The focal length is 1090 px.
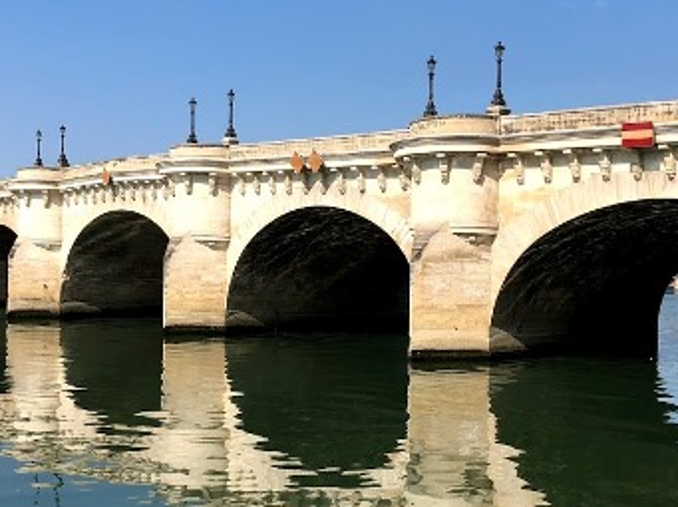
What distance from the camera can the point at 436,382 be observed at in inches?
1294

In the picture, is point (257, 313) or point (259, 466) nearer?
point (259, 466)

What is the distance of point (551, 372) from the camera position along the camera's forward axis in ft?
118

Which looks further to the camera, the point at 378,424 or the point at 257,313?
the point at 257,313

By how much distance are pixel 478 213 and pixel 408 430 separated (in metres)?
13.0

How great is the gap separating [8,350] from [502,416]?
25001mm

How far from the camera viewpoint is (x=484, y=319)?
36934 mm

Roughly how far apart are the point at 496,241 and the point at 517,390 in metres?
6.72

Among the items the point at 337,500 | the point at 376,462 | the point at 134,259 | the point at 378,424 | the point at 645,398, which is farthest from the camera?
the point at 134,259

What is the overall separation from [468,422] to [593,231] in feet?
42.2

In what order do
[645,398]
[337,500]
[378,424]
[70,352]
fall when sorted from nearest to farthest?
[337,500] → [378,424] → [645,398] → [70,352]

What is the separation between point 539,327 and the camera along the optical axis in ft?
131

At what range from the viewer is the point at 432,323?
121 ft

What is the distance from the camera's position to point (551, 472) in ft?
67.7

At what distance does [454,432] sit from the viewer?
24.6m

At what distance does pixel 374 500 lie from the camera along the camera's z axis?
17.8m

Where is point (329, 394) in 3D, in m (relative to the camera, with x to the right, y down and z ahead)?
(-0.29, 4.08, 31.24)

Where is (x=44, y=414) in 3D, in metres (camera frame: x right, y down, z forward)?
(-7.30, 3.99, 26.56)

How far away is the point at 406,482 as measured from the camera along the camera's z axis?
63.4 feet

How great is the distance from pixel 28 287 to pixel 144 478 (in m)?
45.6

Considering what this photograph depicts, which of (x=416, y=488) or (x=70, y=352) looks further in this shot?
(x=70, y=352)

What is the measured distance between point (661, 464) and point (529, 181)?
15.5m

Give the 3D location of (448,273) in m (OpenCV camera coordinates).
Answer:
(3.67, 0.68, 36.76)
